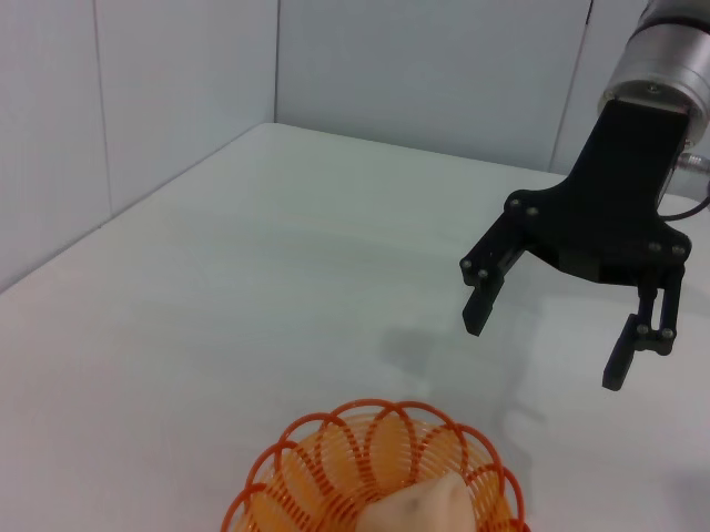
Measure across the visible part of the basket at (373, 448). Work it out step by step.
Real size: about 13.2 cm
Edge pixels: (253, 465), (503, 465)
Size in the image = 503 - 253 = 250 px
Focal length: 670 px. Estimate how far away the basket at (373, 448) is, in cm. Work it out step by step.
Depth = focal length * real size / size in the image = 670 * 13.2 / 250 = 35.4 cm
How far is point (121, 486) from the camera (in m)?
0.371
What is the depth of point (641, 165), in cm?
37.8
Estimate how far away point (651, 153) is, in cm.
38.0
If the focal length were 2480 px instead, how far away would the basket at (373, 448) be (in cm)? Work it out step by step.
Depth = focal length * real size / size in the image = 2480 * 13.2 / 250 = 130.9 cm
